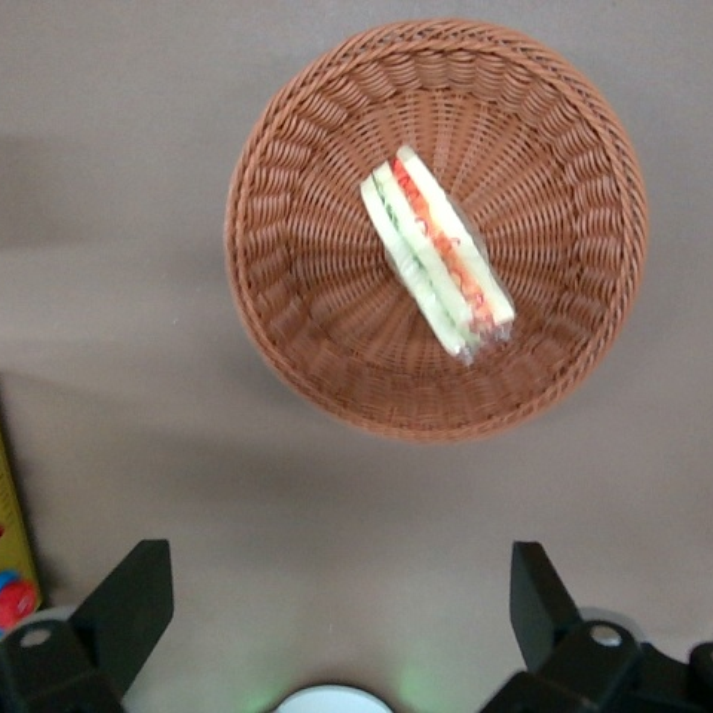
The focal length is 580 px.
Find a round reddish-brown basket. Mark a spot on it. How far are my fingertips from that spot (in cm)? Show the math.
Where the fingertips would meet: at (346, 548), depth ~ 16.3 cm
Round reddish-brown basket: at (514, 132), depth ~ 40.7 cm
Ahead = object depth - fingertip depth = 40.7 - 16.3 = 24.4 cm
Right of the fingertips ~ 10.1 cm
Down from the fingertips ~ -21.7 cm
Distance = sqrt(ahead**2 + right**2 + down**2) = sqrt(24.4**2 + 10.1**2 + (-21.7)**2) = 34.2 cm
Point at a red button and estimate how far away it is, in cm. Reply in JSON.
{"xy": [17, 600], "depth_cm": 52.0}
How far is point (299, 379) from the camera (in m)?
0.439
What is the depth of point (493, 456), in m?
0.520
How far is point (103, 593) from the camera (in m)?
0.119
